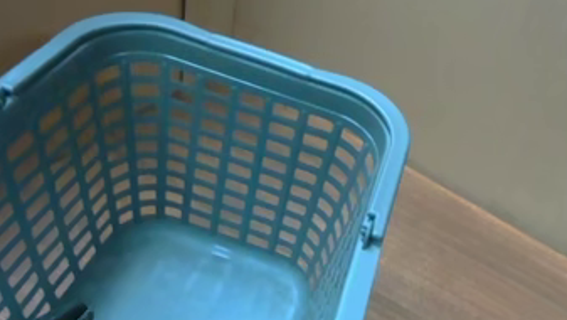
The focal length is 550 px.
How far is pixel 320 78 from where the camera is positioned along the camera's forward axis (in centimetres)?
50.1

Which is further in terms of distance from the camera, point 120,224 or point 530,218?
point 530,218

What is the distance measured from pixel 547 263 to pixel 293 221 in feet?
1.286

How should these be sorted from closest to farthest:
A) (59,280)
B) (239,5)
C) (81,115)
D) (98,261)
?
1. (81,115)
2. (59,280)
3. (98,261)
4. (239,5)

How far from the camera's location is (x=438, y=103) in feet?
2.544

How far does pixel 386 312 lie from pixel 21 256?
389 mm

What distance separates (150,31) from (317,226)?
25.6 centimetres

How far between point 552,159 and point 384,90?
0.267 meters

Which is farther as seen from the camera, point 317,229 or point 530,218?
point 530,218

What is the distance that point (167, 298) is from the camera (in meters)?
0.611

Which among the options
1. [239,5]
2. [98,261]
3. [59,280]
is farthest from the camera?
[239,5]

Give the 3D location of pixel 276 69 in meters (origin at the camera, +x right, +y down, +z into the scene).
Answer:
(-0.004, -0.084, 0.511)

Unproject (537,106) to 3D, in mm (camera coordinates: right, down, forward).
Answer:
(339, -70, 683)

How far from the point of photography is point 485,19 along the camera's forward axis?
667 mm

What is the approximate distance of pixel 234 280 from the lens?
0.634 metres

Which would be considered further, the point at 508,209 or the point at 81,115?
the point at 508,209

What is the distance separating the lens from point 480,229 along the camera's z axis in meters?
0.776

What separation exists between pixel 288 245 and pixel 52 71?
0.301 m

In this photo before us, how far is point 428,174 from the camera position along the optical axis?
2.789ft

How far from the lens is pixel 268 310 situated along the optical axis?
0.611m

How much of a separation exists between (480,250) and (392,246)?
0.131 m

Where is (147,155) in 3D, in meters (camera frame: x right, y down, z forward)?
(-0.141, -0.005, 0.611)

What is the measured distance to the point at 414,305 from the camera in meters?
0.669
